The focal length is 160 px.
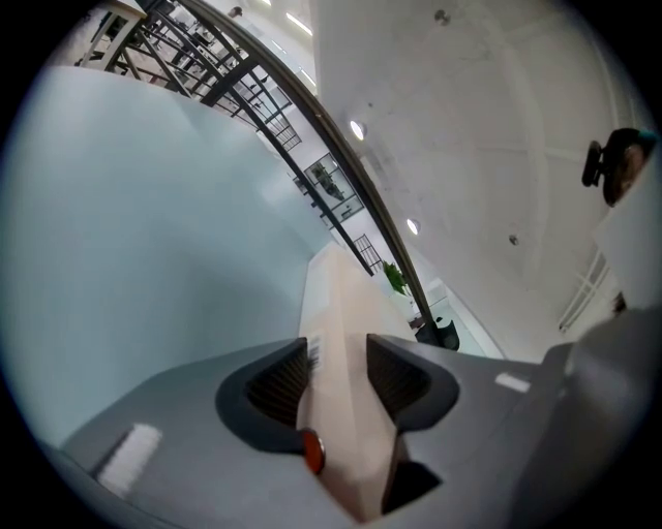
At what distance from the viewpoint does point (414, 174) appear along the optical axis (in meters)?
3.774

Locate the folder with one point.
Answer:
[347, 332]

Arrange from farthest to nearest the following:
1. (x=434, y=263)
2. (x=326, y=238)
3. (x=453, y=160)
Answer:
(x=434, y=263)
(x=453, y=160)
(x=326, y=238)

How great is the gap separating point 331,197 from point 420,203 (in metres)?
3.497

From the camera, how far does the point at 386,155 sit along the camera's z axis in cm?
415.6

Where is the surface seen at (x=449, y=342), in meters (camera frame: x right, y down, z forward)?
(0.921, 0.652, 0.997)

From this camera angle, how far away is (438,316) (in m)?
4.636

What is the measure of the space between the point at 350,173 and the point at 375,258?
6.210 m

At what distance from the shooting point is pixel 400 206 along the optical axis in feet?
17.773

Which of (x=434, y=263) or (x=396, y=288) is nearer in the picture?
(x=396, y=288)

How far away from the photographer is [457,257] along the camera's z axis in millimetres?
3663

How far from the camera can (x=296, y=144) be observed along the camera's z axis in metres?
4.961

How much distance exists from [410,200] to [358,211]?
2.330 metres

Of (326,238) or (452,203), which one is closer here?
(326,238)

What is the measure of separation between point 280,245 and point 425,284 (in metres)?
4.862

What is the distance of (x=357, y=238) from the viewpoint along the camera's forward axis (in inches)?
272.63

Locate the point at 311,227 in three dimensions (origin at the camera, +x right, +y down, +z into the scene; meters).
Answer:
(-0.058, -0.087, 0.391)

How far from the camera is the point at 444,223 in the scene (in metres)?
3.949
